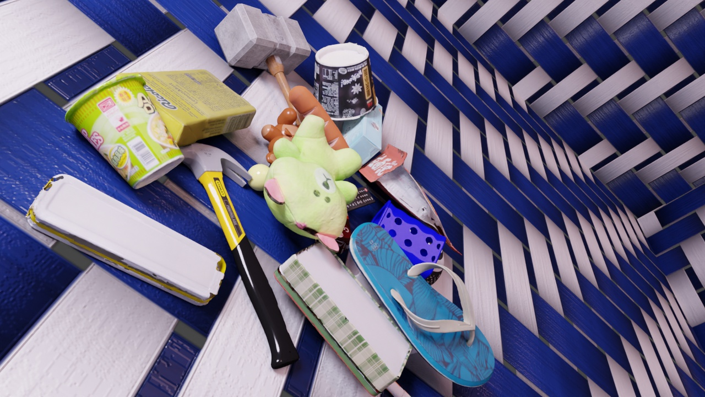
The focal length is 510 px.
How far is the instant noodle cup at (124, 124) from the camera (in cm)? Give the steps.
Edge pixels: (98, 87), (148, 184)
Physical size ≈ 12.9 cm
Size in pixels = √((148 − 98)² + (184 − 87)²) = 109 px
Depth = focal length × physical size ÷ size in pixels = 510 × 12.9 ÷ 109 = 60.4 cm
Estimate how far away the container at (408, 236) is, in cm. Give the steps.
Edge pixels: (376, 213), (441, 257)
Physical size ≈ 12.8 cm
Size in pixels = √((441 − 376)² + (257 − 213)²) = 78 px
Depth = focal length × physical size ÷ size in pixels = 510 × 12.8 ÷ 78 = 83.7 cm
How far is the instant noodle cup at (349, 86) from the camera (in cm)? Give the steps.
Edge pixels: (345, 42), (345, 120)
Physical size ≈ 15.4 cm
Size in pixels = 120 − 42 = 78 px
Depth = focal length × physical size ÷ size in pixels = 510 × 15.4 ÷ 78 = 100.7 cm
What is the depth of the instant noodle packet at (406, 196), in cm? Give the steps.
Edge pixels: (359, 171), (461, 254)
Physical size ≈ 25.2 cm
Size in pixels = √((461 − 359)² + (254 − 171)²) = 132 px
Depth = focal length × physical size ÷ size in pixels = 510 × 25.2 ÷ 132 = 97.4 cm
